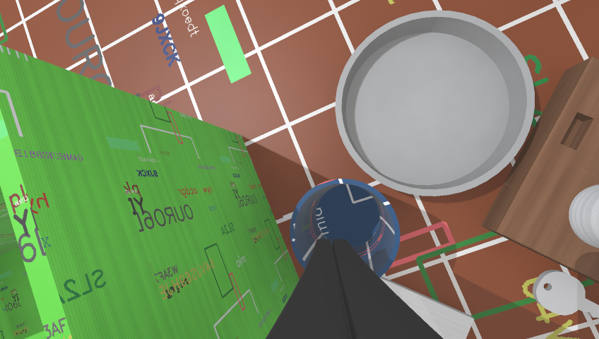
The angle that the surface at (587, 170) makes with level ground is 0 deg.
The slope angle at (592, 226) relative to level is 90 deg.
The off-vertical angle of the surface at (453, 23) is 7 deg.
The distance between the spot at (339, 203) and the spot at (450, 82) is 96 millimeters.
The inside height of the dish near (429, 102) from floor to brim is 14 millimeters.
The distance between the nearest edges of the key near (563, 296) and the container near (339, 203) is 88 millimeters.
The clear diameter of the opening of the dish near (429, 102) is 95 millimeters.
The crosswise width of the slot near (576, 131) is 8 millimeters.
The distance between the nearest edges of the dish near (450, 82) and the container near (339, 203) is 5 millimeters.
